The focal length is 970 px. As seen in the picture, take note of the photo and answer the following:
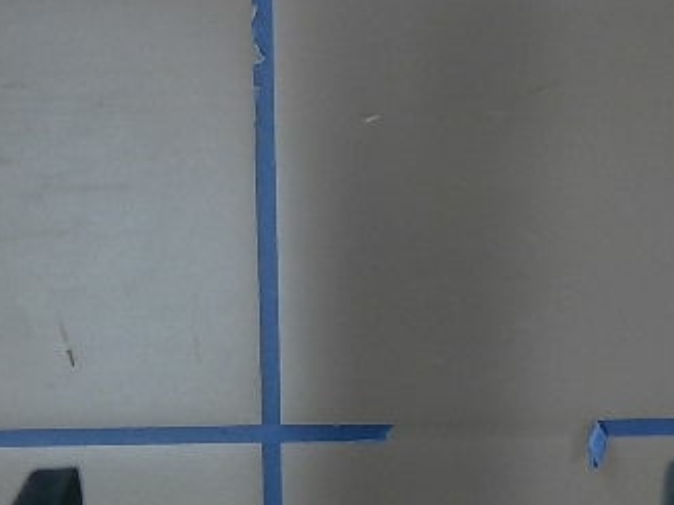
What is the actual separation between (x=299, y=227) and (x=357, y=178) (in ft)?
0.122

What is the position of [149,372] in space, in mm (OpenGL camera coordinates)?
(-96, -61, -491)

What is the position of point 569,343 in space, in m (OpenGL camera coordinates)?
(0.118, -0.046, -0.494)

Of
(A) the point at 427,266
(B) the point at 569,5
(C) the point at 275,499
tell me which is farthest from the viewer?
(C) the point at 275,499

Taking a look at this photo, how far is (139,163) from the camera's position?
0.461m

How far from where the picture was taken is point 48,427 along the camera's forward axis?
49.7 cm

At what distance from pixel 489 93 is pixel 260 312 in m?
0.154

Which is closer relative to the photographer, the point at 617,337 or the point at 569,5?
the point at 569,5

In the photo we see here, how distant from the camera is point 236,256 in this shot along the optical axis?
0.476 meters

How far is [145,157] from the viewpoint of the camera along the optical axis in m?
0.460

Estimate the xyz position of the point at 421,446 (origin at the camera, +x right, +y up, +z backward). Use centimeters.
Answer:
(4.4, -10.2, -50.7)

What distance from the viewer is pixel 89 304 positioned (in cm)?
47.9

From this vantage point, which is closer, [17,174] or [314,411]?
[17,174]

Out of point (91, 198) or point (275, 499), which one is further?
point (275, 499)

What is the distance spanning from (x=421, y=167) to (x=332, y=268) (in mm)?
66

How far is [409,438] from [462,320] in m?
0.070

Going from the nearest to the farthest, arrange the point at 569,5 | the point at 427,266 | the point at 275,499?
the point at 569,5 → the point at 427,266 → the point at 275,499

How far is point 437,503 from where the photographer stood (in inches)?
20.33

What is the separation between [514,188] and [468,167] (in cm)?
2.5

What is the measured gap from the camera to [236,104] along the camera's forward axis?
45.6 centimetres

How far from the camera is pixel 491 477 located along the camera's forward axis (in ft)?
1.683

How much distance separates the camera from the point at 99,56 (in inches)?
17.59

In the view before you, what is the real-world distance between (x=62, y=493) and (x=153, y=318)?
355 mm
